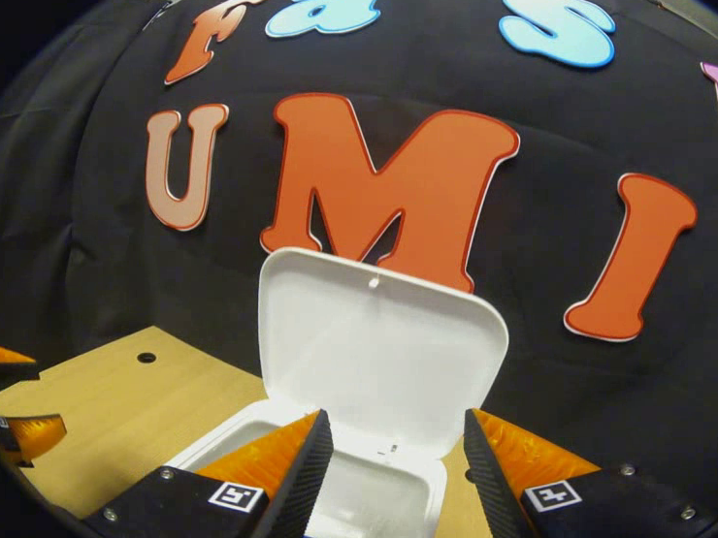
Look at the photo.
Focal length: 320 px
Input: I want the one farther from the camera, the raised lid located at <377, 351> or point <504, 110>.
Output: point <504, 110>
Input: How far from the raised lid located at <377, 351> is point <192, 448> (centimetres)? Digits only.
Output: 20.1
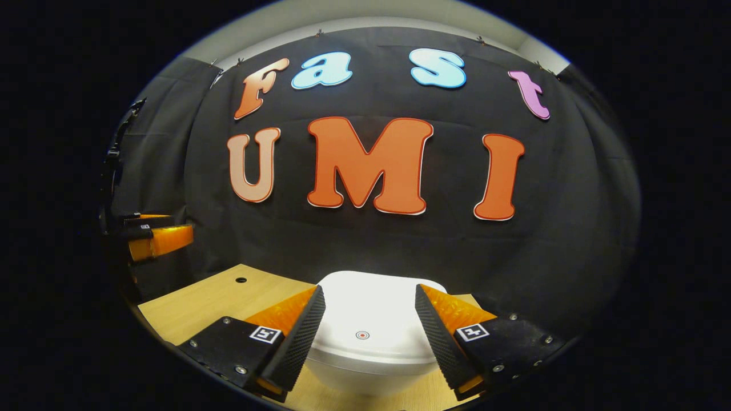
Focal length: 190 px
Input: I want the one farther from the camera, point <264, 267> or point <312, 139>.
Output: point <264, 267>
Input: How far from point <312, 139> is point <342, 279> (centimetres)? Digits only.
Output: 45.1
